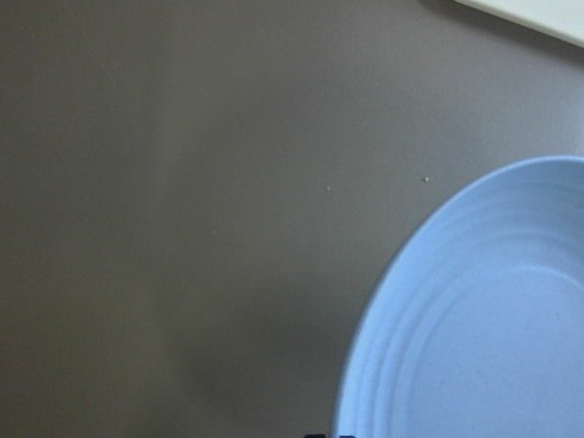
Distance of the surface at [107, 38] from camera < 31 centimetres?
Yes

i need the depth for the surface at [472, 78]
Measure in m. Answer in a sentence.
The surface at [472, 78] lies at roughly 0.297 metres from the camera.

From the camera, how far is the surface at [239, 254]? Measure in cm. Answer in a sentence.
The camera is separated from the surface at [239, 254] by 25.2 centimetres.

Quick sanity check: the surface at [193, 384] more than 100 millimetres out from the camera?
Yes

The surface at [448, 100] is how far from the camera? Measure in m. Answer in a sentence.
Looking through the camera, the surface at [448, 100] is about 0.292 metres away.

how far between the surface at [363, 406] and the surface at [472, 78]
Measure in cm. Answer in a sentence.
The distance of the surface at [363, 406] from the surface at [472, 78] is about 22.9 centimetres.

